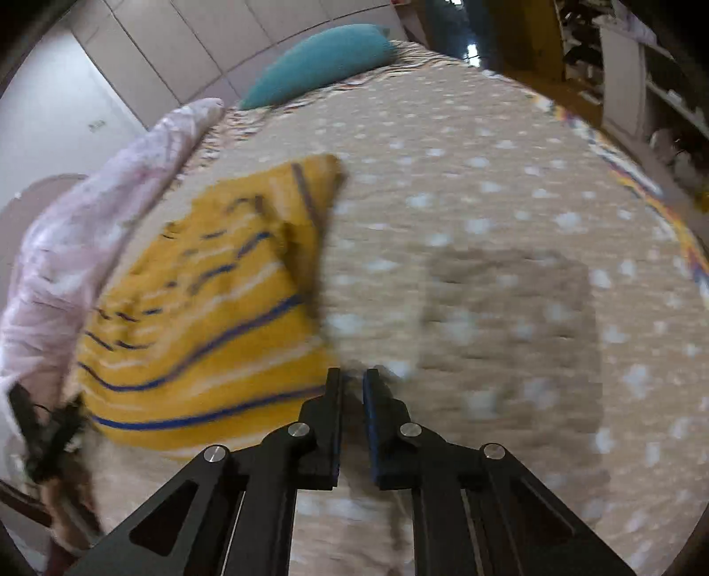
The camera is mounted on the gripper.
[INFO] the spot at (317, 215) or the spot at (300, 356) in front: The spot at (300, 356)
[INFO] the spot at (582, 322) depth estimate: 9 centimeters
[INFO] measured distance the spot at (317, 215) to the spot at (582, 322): 17 centimeters
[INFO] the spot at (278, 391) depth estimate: 12 centimeters
